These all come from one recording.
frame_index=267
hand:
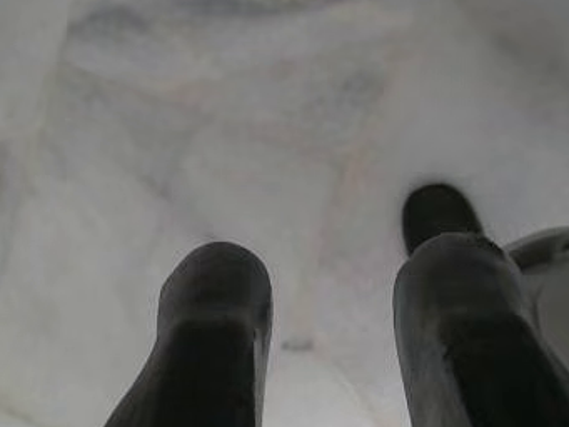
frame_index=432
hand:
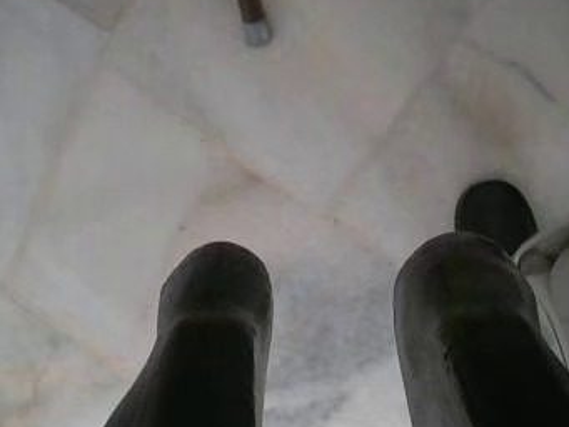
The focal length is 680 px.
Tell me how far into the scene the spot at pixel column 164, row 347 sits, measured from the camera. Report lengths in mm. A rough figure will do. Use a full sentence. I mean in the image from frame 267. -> The spot at pixel column 164, row 347 sits 76 millimeters from the camera.
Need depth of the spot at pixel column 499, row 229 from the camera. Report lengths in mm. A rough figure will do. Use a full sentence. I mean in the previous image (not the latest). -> The spot at pixel column 499, row 229 sits 581 millimeters from the camera.
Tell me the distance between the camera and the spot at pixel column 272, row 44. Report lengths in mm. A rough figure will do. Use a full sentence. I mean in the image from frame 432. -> From the lens, the spot at pixel column 272, row 44 is about 603 millimeters away.
